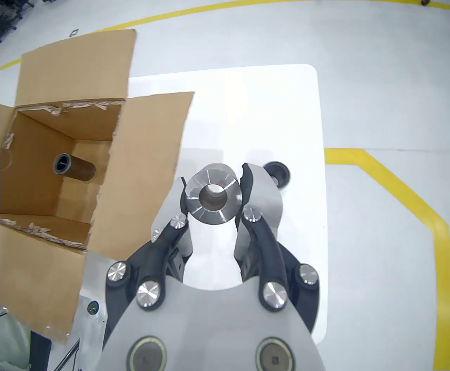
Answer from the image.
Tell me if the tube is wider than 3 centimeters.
Yes
